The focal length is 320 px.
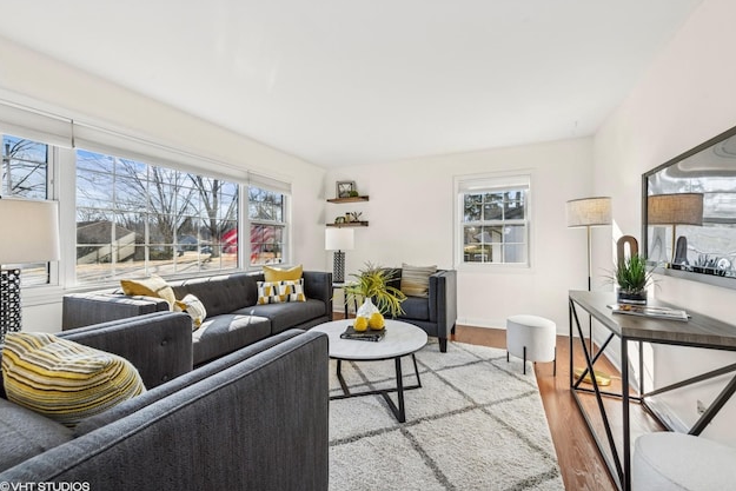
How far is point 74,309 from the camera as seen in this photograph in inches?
85.9

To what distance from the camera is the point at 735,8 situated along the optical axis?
4.70 ft

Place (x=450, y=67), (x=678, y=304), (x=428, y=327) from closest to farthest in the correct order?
1. (x=678, y=304)
2. (x=450, y=67)
3. (x=428, y=327)

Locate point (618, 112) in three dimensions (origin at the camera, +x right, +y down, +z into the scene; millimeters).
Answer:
(2230, -1183, 2852)

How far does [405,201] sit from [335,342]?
2.87 meters

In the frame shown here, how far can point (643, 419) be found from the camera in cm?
199

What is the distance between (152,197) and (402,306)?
2667 mm

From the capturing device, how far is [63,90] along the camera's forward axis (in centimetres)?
224

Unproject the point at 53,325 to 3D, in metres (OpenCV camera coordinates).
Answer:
(-2.19, 0.56, 2.26)

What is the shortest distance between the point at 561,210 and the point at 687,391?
2469mm

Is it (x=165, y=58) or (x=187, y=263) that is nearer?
(x=165, y=58)

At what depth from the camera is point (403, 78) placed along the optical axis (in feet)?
7.95

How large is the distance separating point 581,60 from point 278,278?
327 cm

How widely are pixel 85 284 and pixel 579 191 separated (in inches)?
193

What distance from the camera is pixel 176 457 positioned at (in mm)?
617

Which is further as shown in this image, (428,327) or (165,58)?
(428,327)

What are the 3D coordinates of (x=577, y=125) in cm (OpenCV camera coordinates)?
(218, -125, 334)

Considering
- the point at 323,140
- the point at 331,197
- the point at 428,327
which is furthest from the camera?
the point at 331,197

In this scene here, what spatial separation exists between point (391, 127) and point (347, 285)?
1810 millimetres

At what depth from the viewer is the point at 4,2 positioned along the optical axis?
1688 mm

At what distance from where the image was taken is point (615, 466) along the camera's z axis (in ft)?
5.10

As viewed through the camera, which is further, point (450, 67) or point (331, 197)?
point (331, 197)

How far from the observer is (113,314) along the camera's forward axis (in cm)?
203
